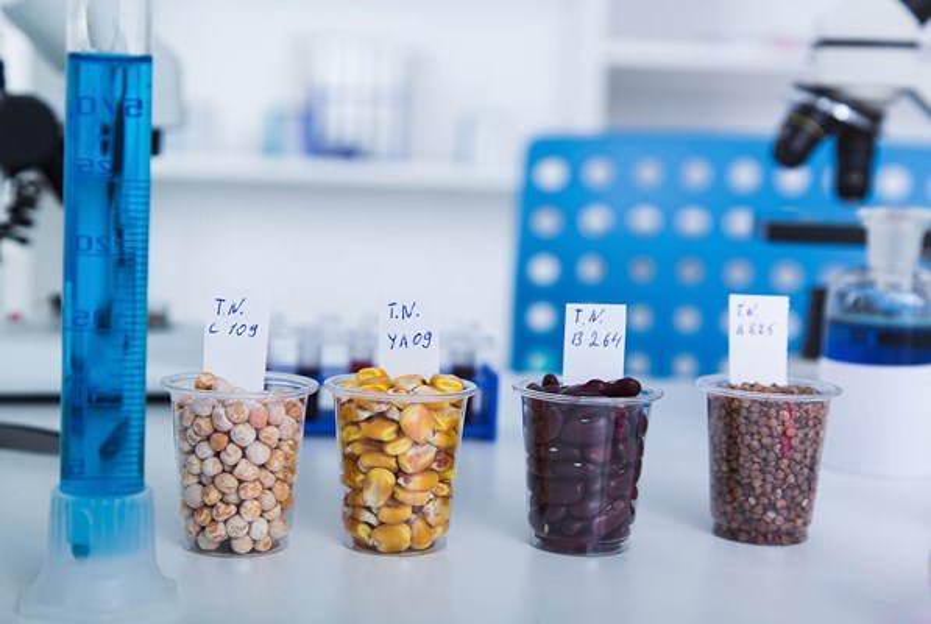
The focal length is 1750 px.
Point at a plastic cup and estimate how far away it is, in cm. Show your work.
Pixel: (237, 460)
Endpoints: (231, 554), (242, 392)
Apparent size = √((242 - 231)² + (554 - 392)²) = 162 px
Real size ≈ 5.6 cm
Distance = focal length × real size / apparent size = 1750 × 5.6 / 162 = 60.5 cm
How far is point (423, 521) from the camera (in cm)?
61.8
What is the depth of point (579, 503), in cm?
62.2
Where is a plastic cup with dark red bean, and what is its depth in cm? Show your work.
Pixel: (584, 460)
Endpoints: (579, 554), (590, 381)
Apparent size = √((590 - 579)² + (554 - 381)²) = 173 px
Real size ≈ 6.1 cm
Distance = focal length × real size / apparent size = 1750 × 6.1 / 173 = 61.7 cm
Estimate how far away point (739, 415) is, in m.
0.643
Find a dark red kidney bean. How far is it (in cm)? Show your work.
Pixel: (577, 470)
Endpoints: (552, 468), (601, 471)
Apparent size = √((601 - 552)² + (471 - 468)²) = 49 px
Real size ≈ 1.7 cm
Distance = focal length × real size / apparent size = 1750 × 1.7 / 49 = 60.7 cm
